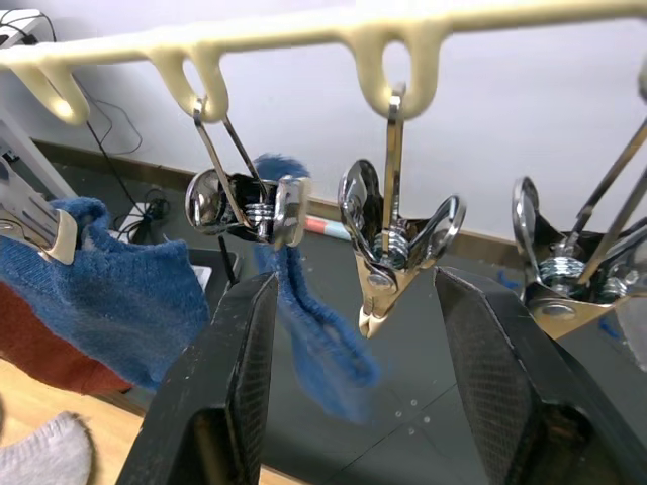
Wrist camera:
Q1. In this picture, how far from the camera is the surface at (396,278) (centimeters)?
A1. 14.7 centimeters

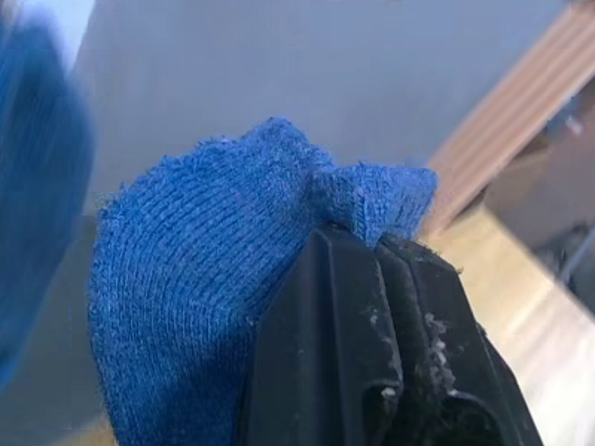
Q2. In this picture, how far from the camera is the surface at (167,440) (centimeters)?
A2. 8.7 centimeters

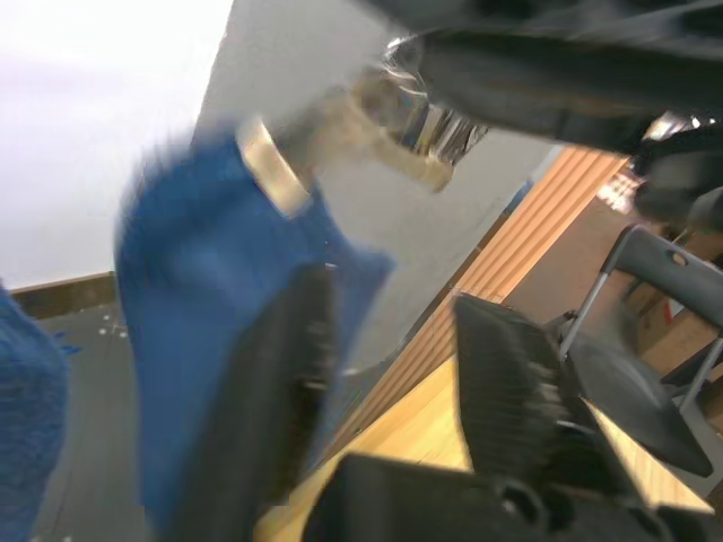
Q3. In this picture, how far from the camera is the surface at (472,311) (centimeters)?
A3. 9.4 centimeters

